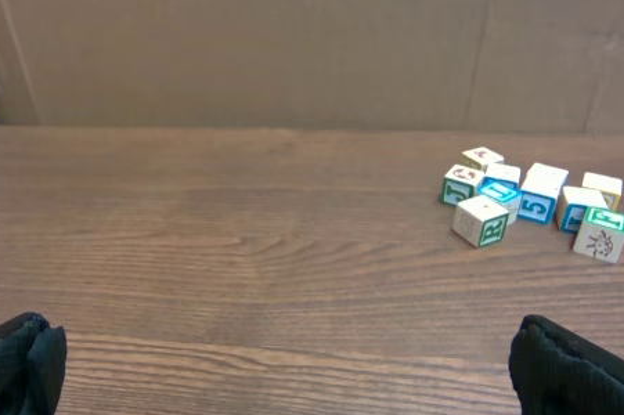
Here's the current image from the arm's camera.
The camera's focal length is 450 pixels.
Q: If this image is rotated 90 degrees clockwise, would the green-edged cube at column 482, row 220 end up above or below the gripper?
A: Below
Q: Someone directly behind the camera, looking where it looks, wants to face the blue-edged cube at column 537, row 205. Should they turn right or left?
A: Right
